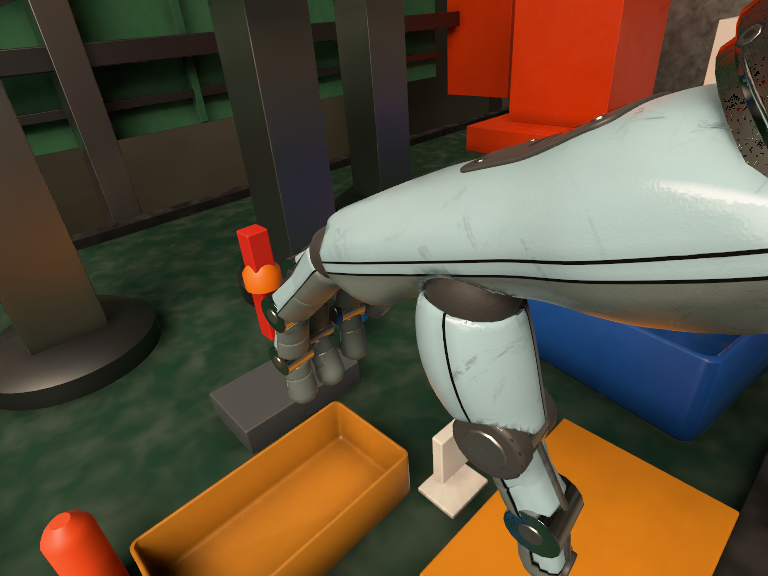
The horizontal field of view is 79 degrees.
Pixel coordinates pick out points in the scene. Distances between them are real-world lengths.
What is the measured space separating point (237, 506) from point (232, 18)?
0.596 metres

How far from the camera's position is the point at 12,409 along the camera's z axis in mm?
607

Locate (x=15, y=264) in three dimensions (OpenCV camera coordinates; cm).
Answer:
(-45.8, -2.9, 58.0)

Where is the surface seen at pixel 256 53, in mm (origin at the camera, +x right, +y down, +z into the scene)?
(-170, -312, 621)

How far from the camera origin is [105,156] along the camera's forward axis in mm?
1536

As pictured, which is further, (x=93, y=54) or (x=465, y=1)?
(x=465, y=1)

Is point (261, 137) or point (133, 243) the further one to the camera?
point (133, 243)

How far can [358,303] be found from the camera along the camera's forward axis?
0.792ft

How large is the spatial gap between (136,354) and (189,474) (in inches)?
9.68

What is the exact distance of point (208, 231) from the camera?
110.7cm

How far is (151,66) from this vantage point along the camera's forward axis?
1665 mm

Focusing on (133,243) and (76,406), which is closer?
(76,406)

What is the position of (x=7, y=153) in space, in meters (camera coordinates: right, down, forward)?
(-0.436, -0.156, 0.541)

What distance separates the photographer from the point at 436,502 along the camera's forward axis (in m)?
0.443

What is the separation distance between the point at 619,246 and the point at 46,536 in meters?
0.427

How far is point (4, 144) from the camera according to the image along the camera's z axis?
1.760 feet

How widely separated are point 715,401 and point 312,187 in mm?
597

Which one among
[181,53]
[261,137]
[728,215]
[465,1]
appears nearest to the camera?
[728,215]

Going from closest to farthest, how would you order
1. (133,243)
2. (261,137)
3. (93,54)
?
(261,137)
(133,243)
(93,54)

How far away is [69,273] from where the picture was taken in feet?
2.047

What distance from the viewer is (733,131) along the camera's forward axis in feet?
0.229

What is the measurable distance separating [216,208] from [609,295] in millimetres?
1280

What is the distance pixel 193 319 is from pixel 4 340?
0.250 meters
